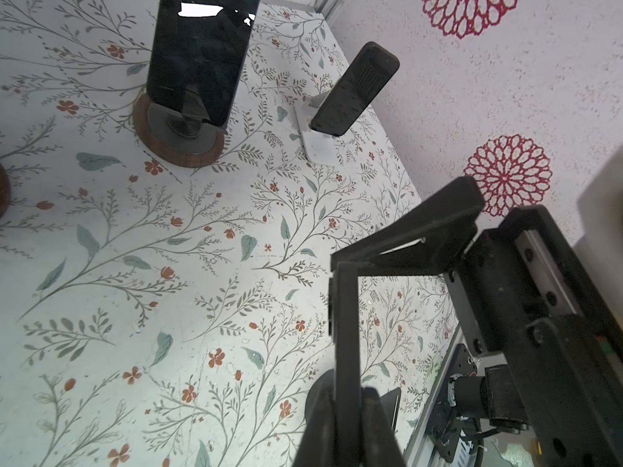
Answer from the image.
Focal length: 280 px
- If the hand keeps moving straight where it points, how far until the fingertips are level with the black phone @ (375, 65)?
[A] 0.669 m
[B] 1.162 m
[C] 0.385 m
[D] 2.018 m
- C
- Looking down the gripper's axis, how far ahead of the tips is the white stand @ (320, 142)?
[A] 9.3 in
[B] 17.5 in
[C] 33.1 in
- B
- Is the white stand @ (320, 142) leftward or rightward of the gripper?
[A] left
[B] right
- A
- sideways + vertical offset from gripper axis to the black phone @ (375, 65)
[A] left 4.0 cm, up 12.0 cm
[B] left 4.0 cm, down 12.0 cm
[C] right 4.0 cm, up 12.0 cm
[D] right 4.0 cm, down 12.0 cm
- C
